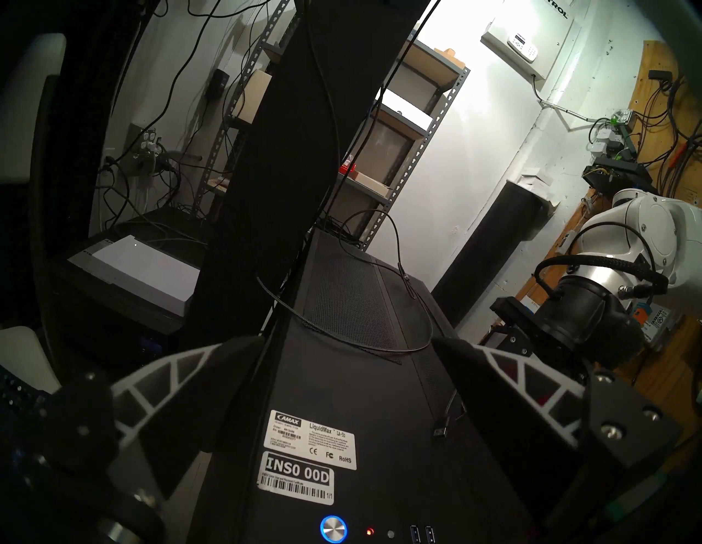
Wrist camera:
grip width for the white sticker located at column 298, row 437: 0.027 m.
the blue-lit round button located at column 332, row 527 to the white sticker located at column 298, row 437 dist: 0.063 m.
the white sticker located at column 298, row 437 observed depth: 0.180 m.
